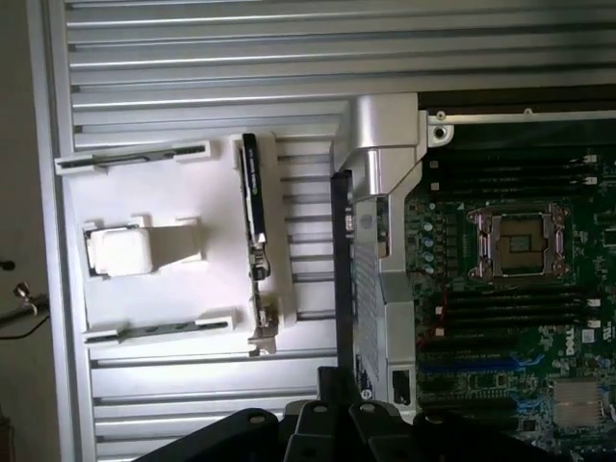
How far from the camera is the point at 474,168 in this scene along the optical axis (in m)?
0.361

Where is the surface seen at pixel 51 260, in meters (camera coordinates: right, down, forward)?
(-0.262, 0.026, 0.384)

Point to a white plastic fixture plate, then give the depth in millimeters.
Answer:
(173, 298), 379 millimeters

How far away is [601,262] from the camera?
0.368 meters

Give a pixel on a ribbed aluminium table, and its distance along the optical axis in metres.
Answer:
(192,58), 0.379 metres

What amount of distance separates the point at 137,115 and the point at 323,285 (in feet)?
0.838

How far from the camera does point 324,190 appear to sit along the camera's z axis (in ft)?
1.258

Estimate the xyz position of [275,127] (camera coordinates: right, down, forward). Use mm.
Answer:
(-32, -109, 382)

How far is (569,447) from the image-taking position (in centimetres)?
37.5

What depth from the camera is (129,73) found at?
1.243ft

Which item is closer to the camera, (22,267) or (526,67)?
(526,67)

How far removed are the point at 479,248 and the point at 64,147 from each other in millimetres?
424

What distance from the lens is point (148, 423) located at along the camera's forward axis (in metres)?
0.390

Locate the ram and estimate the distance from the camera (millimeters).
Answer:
(173, 329), 367 millimeters

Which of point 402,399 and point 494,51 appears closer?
point 402,399

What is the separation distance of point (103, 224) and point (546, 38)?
0.481 m

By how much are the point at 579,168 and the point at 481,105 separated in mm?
219

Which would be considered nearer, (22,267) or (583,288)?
(583,288)

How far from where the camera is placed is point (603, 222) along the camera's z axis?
1.203ft

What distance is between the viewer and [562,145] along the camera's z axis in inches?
14.03
